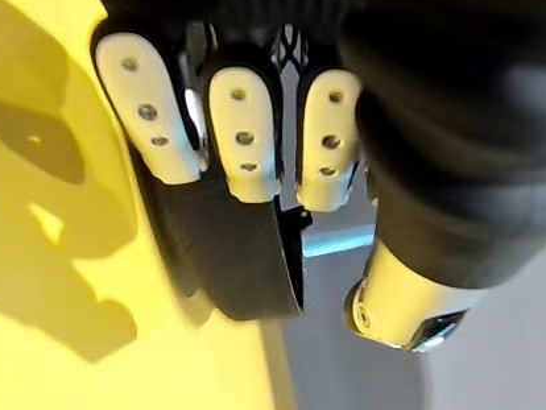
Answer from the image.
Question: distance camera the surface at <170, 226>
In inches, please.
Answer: 8.0

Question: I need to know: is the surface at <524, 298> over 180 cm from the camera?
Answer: No.

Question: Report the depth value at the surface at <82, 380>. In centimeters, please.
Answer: 14.8

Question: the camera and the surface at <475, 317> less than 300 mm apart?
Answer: No.

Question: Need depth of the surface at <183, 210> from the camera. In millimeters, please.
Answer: 188

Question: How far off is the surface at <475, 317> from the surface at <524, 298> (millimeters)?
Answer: 103

